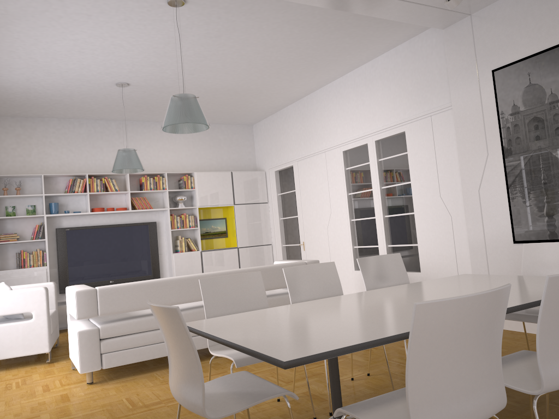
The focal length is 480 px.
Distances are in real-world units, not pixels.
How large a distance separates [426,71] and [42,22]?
14.2ft

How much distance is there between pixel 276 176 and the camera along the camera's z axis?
9380 mm

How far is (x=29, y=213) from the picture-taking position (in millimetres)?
7808

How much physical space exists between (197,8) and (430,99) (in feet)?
9.70

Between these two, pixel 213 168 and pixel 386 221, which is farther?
pixel 213 168

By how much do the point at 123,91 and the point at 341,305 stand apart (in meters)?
5.55

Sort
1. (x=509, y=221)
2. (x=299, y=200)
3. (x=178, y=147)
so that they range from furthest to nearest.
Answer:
(x=178, y=147)
(x=299, y=200)
(x=509, y=221)

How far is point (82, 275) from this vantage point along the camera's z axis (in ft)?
26.4

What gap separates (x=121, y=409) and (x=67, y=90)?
4.91m

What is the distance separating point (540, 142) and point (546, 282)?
3134 mm

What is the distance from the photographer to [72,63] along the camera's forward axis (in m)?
5.95

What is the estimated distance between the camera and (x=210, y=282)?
334 cm

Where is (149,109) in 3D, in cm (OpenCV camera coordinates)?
(-222, -153, 828)

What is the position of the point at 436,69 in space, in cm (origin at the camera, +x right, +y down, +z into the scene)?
(189, -156, 580)

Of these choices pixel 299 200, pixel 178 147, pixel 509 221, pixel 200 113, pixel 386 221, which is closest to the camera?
pixel 200 113

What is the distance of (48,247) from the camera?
7.92 meters

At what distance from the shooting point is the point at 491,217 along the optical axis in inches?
199

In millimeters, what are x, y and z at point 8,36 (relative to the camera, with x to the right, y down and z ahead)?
(-2844, -1707, 5079)

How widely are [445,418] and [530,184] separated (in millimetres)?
3669

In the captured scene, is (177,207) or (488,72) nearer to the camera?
(488,72)

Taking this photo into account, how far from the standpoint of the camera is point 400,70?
6.33m

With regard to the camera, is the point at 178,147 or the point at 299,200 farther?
the point at 178,147

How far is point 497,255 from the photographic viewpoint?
5.01 metres
